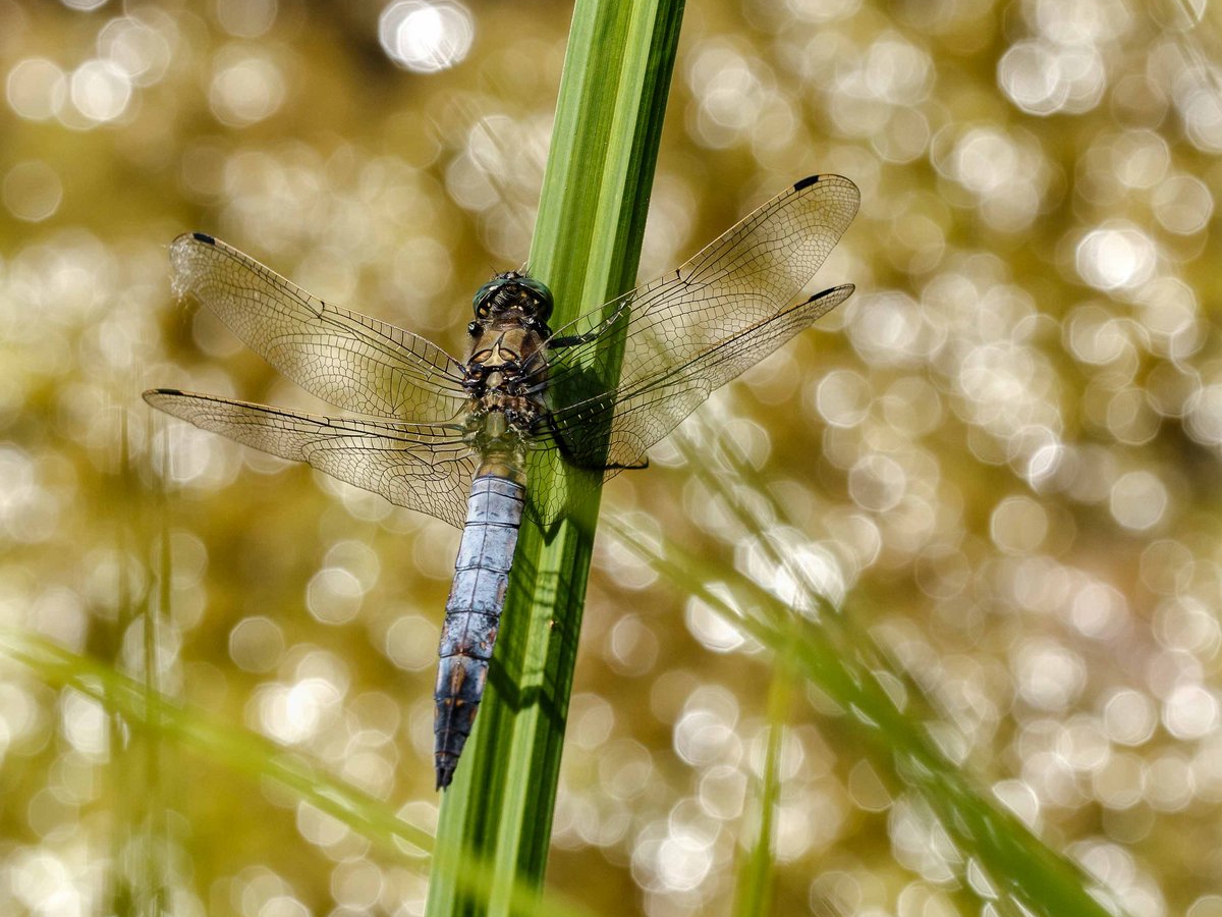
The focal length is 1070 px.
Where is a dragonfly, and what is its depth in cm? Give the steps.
Position in the image: (509, 393)
Opposite edges: (157, 406), (849, 290)
Span in pixels = sqrt((849 - 157)**2 + (406 - 290)**2) = 702 px
Physical span ~ 7.0 cm
Distance = focal length * physical span / span in pixels = 1070 * 7.0 / 702 = 10.7 cm
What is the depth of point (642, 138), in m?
0.086
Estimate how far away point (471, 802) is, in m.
0.081
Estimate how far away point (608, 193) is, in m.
0.087
